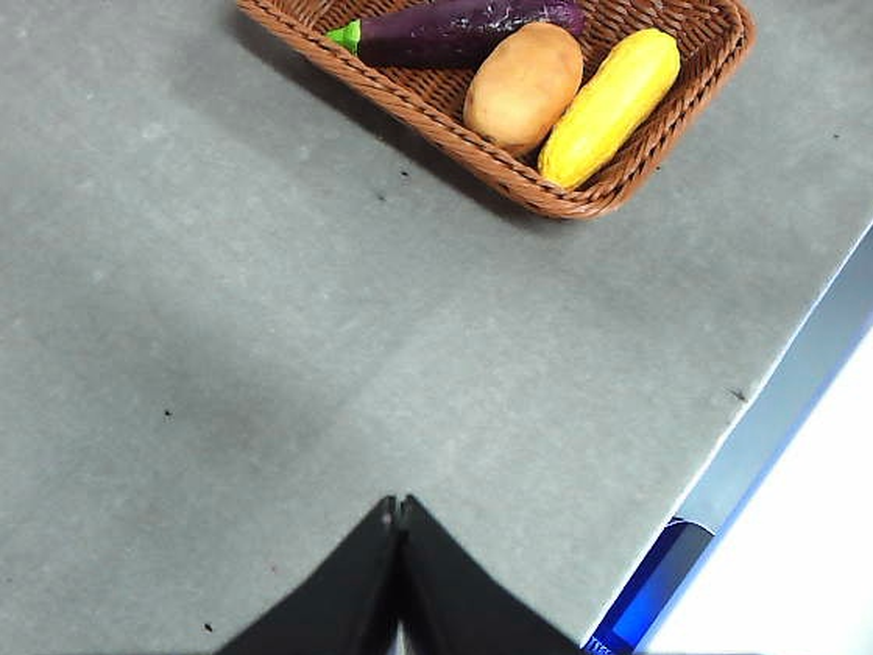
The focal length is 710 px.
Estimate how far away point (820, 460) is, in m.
0.398
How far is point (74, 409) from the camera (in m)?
0.414
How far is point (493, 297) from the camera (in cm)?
43.8
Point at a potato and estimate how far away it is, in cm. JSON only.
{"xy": [523, 86], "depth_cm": 42.5}
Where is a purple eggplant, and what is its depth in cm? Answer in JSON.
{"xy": [446, 31], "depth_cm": 46.8}
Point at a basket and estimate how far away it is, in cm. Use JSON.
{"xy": [714, 30], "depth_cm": 45.7}
